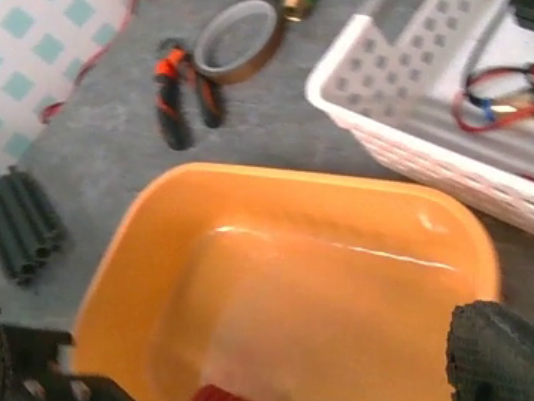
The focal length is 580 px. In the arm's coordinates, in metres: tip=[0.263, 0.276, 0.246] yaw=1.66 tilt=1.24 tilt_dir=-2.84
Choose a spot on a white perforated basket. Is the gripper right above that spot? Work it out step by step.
White perforated basket: pixel (387, 78)
Going straight down, the gripper lands: below the picture
Offset right in the picture ~ 0.005 m
Offset up in the picture ~ 0.226 m
Picture right, in the arm's axes = (cos(yaw), sin(yaw)) = (cos(1.66), sin(1.66)) = (-0.089, 0.996)
Picture up, in the arm's axes = (-sin(yaw), cos(yaw)) = (-0.996, -0.089)
Move = offset right * picture right + offset up * picture up = 0.005 * (-0.089, 0.996) + 0.226 * (-0.996, -0.089) = (-0.226, -0.015) m
New position = tip + move = (0.263, 0.276) + (-0.226, -0.015) = (0.037, 0.261) m
Length of the move = sqrt((-0.226)**2 + (-0.015)**2) = 0.226 m
Lined up (within 0.02 m)? 0.226 >= 0.02, so no
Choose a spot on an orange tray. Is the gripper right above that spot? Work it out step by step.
Orange tray: pixel (302, 291)
Going straight down, the gripper lands: below the picture
Offset right in the picture ~ -0.087 m
Offset up in the picture ~ 0.128 m
Picture right, in the arm's axes = (cos(yaw), sin(yaw)) = (cos(1.66), sin(1.66)) = (-0.089, 0.996)
Picture up, in the arm's axes = (-sin(yaw), cos(yaw)) = (-0.996, -0.089)
Move = offset right * picture right + offset up * picture up = -0.087 * (-0.089, 0.996) + 0.128 * (-0.996, -0.089) = (-0.120, -0.098) m
New position = tip + move = (0.263, 0.276) + (-0.120, -0.098) = (0.143, 0.178) m
Length of the move = sqrt((-0.120)**2 + (-0.098)**2) = 0.155 m
Lined up (within 0.02 m)? 0.155 >= 0.02, so no
